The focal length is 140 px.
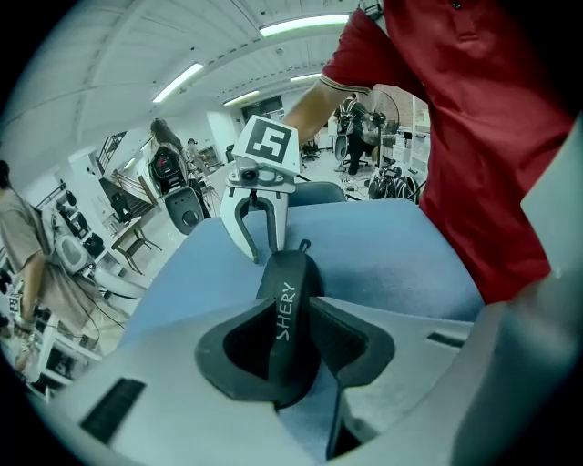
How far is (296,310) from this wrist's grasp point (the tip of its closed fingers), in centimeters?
2.0

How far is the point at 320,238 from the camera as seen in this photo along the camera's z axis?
24.0 cm

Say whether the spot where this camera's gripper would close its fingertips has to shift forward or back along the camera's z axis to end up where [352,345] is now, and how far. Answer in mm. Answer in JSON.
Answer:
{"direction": "back", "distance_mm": 53}

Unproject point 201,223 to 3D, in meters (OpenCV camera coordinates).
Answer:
(-0.290, -0.025, 0.390)

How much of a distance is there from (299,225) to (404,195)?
164.5cm

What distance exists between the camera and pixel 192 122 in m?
2.891

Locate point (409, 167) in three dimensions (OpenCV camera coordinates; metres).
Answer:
(1.551, -0.847, 1.416)

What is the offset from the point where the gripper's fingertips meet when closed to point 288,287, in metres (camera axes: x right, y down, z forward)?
(-0.013, 0.004, 0.024)

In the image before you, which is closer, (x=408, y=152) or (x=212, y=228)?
(x=212, y=228)

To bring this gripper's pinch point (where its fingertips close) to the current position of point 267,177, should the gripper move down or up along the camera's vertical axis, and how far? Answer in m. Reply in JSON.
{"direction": "up", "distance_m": 0.132}

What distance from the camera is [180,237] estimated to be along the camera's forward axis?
210.3 cm

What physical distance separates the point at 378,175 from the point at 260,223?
176.1 centimetres

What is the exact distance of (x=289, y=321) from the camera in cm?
10.7

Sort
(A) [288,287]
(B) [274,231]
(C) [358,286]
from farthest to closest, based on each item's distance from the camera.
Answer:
1. (B) [274,231]
2. (C) [358,286]
3. (A) [288,287]

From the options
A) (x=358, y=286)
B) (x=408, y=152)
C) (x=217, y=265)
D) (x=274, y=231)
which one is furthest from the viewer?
(x=408, y=152)

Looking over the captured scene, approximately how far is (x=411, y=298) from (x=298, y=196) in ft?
1.062

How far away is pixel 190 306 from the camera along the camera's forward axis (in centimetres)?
17.9

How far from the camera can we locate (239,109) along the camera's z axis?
13.450 feet

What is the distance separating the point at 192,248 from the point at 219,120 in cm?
539.6

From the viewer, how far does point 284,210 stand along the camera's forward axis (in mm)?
210

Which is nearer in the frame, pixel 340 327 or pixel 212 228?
pixel 340 327

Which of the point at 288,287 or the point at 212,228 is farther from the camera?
the point at 212,228

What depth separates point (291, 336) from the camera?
101mm

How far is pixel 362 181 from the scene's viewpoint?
225.7cm

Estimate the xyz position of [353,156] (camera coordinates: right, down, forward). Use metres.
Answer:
(1.182, -1.466, 2.360)

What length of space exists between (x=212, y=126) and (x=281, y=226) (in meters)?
5.233

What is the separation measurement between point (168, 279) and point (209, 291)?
14.0 centimetres
